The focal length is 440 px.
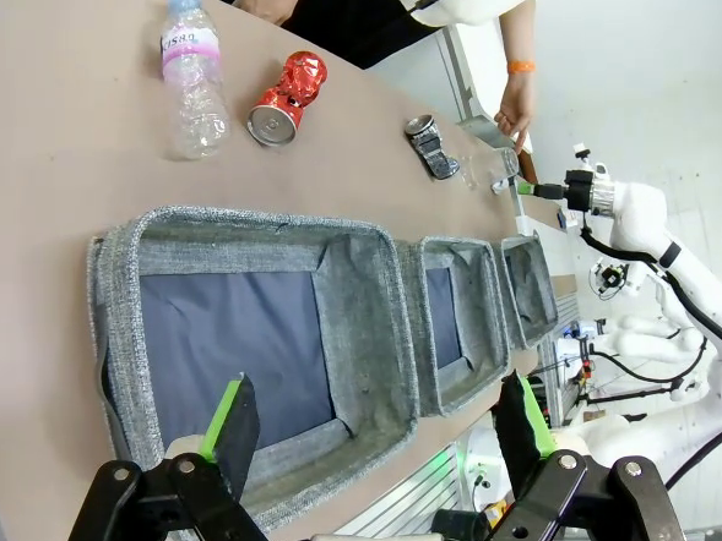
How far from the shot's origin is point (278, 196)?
457mm

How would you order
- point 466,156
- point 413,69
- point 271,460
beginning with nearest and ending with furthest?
point 271,460, point 466,156, point 413,69

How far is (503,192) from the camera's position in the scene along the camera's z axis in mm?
1122

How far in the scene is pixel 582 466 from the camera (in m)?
0.091

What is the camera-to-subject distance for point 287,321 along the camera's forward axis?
1.407 feet

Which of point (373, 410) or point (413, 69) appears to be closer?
point (373, 410)

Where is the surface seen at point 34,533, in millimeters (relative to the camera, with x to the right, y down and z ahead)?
(-219, 178, 201)

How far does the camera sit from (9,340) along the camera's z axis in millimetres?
224

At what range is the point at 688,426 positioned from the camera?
0.677 m

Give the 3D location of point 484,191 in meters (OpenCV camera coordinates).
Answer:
(0.291, -0.185, 1.004)

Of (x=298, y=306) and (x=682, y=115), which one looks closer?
(x=298, y=306)

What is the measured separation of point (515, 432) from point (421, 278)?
38.0cm

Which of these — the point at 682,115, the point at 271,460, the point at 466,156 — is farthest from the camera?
the point at 682,115

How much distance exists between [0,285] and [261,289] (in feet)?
0.770

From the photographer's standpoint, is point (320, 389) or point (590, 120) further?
point (590, 120)

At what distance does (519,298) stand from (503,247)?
0.731 ft

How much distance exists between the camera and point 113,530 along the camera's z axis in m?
0.072

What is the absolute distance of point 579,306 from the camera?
2.987 meters

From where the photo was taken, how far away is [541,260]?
1.016m

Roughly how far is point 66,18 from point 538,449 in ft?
1.412

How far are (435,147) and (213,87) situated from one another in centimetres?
46.0

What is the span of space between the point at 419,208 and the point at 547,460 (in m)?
0.638

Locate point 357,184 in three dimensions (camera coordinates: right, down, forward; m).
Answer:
(-0.005, -0.114, 0.579)
